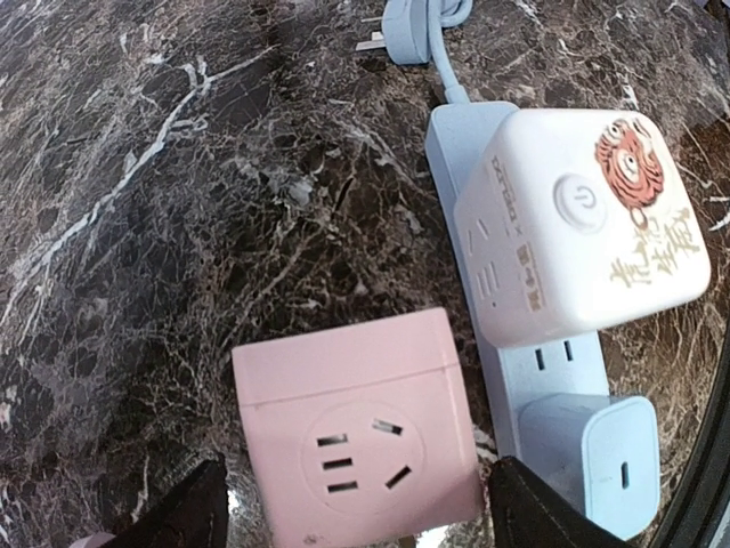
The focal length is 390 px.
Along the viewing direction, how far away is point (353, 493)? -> Roughly 0.088 metres
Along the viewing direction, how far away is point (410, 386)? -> Roughly 0.094 metres
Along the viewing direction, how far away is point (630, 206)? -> Roughly 0.077 metres
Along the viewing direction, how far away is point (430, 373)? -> Roughly 0.095 metres
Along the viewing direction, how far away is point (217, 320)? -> Roughly 0.157 metres
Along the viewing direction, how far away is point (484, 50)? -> Roughly 0.194 metres
